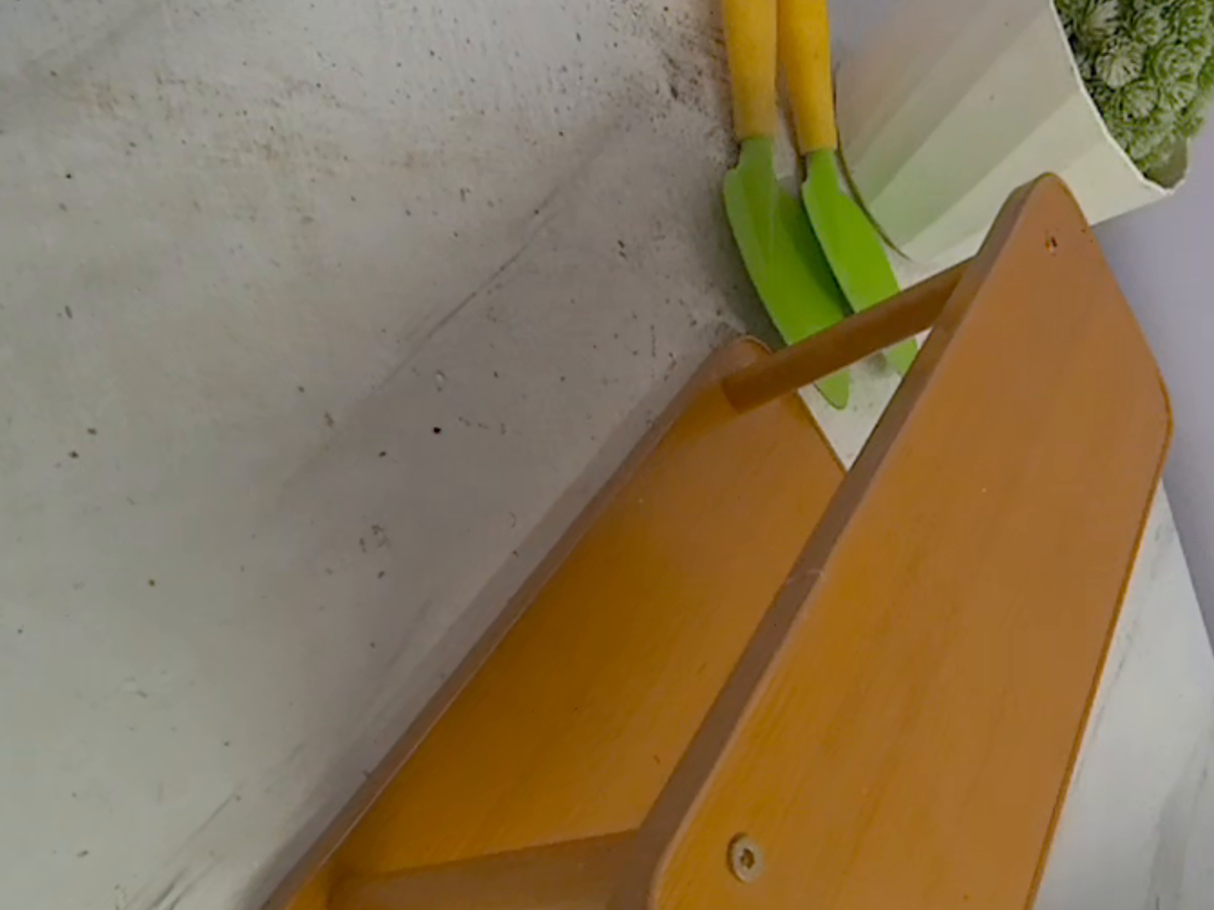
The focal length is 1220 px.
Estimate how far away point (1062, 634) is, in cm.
32.1
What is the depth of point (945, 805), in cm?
26.8
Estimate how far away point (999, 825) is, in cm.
28.1
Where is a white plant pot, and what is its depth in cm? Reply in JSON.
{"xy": [959, 105], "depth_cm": 51.7}
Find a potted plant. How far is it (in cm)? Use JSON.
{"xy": [1055, 46], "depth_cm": 48.3}
